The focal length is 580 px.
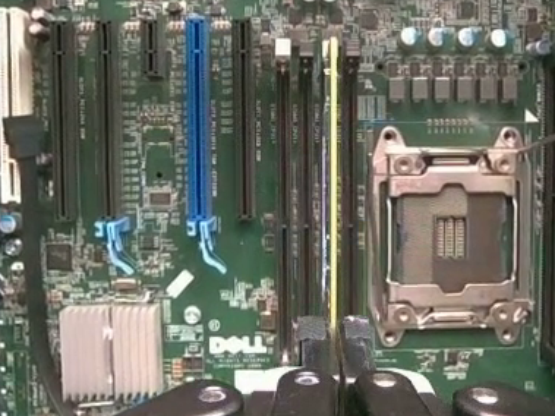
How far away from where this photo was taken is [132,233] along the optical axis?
0.894 feet

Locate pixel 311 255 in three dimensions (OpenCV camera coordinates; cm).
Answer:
(1.6, 2.2, 26.9)

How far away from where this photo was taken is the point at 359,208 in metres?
0.268

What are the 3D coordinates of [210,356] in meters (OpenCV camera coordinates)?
(-0.031, 0.069, 0.279)

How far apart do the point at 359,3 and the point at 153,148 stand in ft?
0.382

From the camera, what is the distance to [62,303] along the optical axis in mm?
277

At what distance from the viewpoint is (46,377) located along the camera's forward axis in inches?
10.86

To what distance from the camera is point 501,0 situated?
25.6 cm

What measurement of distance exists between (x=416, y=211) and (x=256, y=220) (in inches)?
2.91

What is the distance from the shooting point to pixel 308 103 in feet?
0.853

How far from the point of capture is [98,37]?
0.257 m

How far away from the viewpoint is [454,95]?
0.850 ft

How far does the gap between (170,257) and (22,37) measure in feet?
0.389

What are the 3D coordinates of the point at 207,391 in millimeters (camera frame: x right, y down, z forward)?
(-12, 32, 105)

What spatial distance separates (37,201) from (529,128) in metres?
0.228

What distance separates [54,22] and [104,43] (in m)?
0.023

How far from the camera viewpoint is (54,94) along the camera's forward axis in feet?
0.847

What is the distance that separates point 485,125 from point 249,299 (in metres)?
0.137
